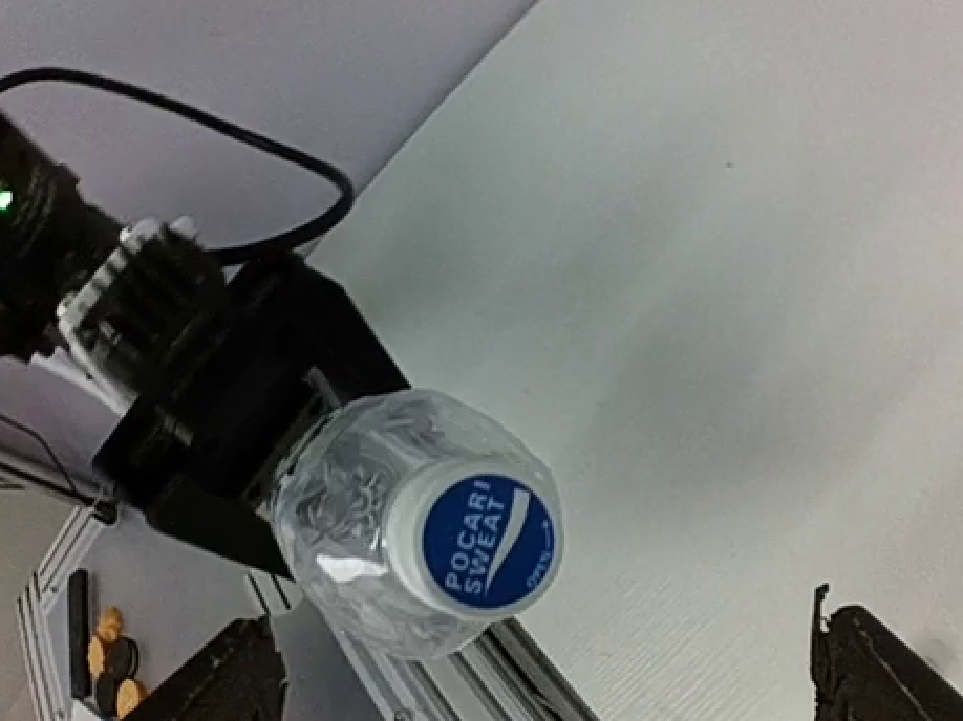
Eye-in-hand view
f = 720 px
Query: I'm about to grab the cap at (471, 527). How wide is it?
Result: Just about 3.1 cm.
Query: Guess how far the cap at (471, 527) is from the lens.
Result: The cap at (471, 527) sits about 12.1 cm away.
